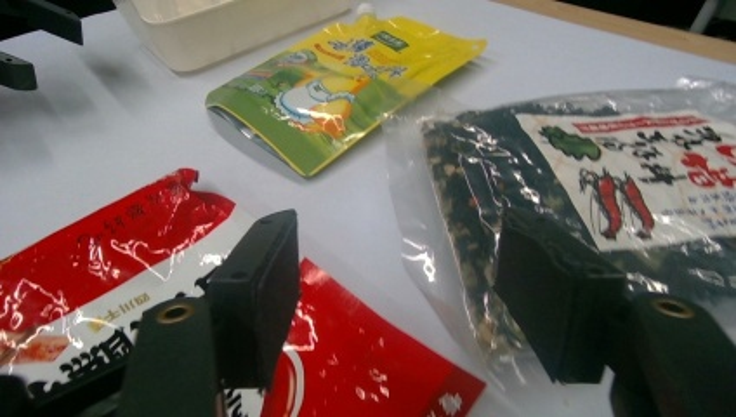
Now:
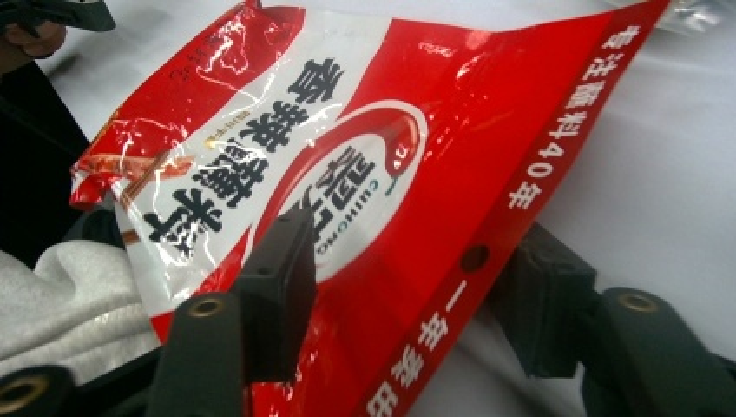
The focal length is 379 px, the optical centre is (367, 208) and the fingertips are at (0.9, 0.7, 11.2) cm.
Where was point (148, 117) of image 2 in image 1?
[35, 280]
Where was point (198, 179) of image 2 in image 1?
[66, 370]
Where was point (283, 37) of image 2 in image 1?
[208, 221]
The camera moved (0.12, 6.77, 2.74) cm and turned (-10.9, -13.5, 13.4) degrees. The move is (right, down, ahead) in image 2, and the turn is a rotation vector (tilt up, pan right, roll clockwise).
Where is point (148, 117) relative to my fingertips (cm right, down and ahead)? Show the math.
In image 1: (35, 280)
Lens distortion: small
Corrected for the turn = (35, 280) rotated by (10.9, 13.5, -13.4) degrees = (187, 255)
Shift in y = 255 - 117 = 138 px
Pixels from centre = 255 - 208 = 47 px
Depth = (focal length * move down - pixels from centre * move ahead) / shift = (379 * 6.77 - 47 * 2.74) / 138 = (2565.83 - 128.78) / 138 = 2437.05 / 138 = 17.7 cm
Right of the camera = (x - centre x) * depth / focal length = (148 - 367) * 17.7 / 379 = -10.2 cm
Down from the camera = (y - centre y) * depth / focal length = (117 - 208) * 17.7 / 379 = -4.2 cm
Offset = (right, down, depth) - fingertips = (-10.2, -4.2, 17.7) - (0.9, 0.7, 11.2) = (-11.1, -4.9, 6.5) cm
If I closed now, would that point be between the fingertips? no
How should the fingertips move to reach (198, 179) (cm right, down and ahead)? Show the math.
In image 1: (66, 370)
Lens distortion: small
Corrected for the turn = (66, 370) rotated by (10.9, 13.5, -13.4) degrees = (232, 319)
Shift in y = 319 - 179 = 140 px
Pixels from centre = 319 - 208 = 111 px
Depth = (focal length * move down - pixels from centre * move ahead) / shift = (379 * 6.77 - 111 * 2.74) / 140 = (2565.83 - 304.14) / 140 = 2261.69 / 140 = 16.2 cm
Right of the camera = (x - centre x) * depth / focal length = (198 - 367) * 16.2 / 379 = -7.2 cm
Down from the camera = (y - centre y) * depth / focal length = (179 - 208) * 16.2 / 379 = -1.2 cm
Offset = (right, down, depth) - fingertips = (-7.2, -1.2, 16.2) - (0.9, 0.7, 11.2) = (-8.1, -1.9, 5.0) cm
If I closed now, would that point be between the fingertips? no
